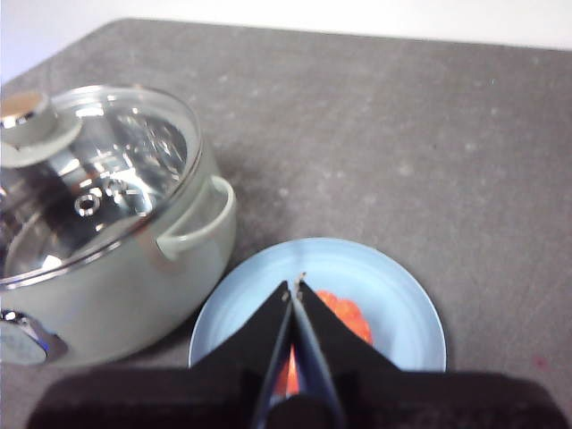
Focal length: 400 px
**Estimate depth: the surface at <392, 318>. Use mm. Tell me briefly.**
Its depth is about 348 mm.

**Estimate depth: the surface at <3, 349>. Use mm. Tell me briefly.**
Its depth is about 283 mm.

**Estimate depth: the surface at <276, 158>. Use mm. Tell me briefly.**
Its depth is about 520 mm.

